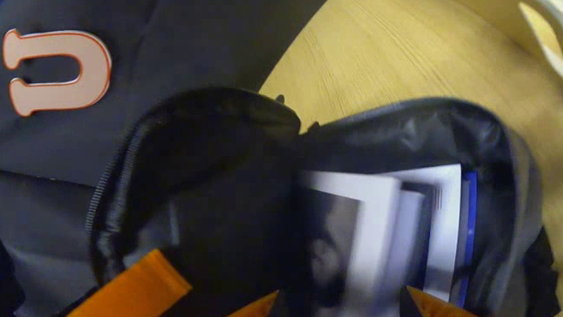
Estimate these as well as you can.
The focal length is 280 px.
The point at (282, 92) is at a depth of 22.3 inches.
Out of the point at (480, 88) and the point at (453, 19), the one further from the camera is the point at (453, 19).
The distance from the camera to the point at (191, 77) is 22.9 inches.
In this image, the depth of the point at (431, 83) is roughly 9.2 inches.
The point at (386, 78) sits 11.6 inches from the camera.
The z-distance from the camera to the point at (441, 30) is 9.0 inches.
